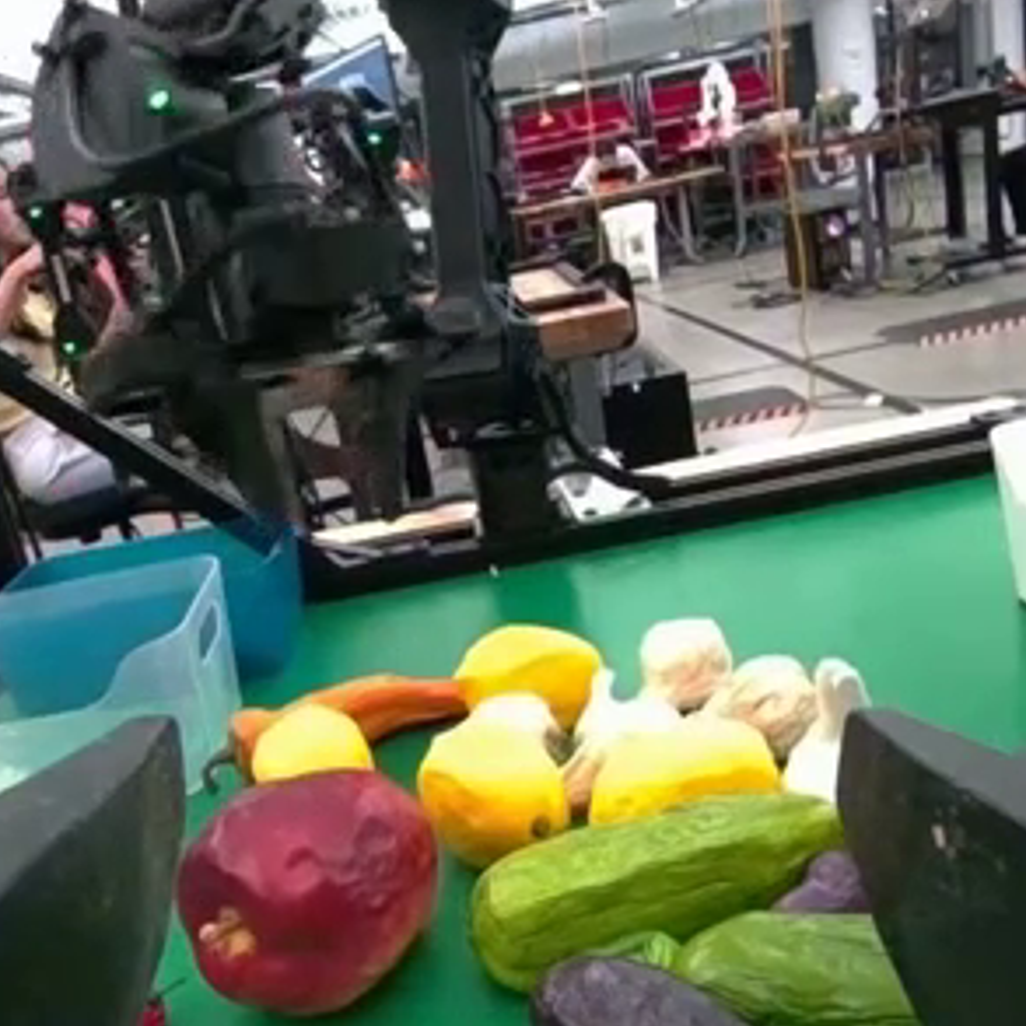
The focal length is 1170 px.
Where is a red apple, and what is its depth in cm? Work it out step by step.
Location: (306, 870)
Opposite edges: (287, 780), (333, 1010)
Apparent size = √((333 − 287)² + (1010 − 780)²) = 235 px
Physical size ≈ 7.6 cm
Distance from the camera = focal length × physical size / apparent size = 1170 × 7.6 / 235 = 37.8 cm
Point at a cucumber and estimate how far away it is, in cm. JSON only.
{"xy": [663, 873], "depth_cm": 35.6}
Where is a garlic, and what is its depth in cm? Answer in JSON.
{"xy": [688, 649], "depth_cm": 52.2}
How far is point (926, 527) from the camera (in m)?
0.695
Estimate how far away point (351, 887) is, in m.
0.368
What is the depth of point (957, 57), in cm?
440.9
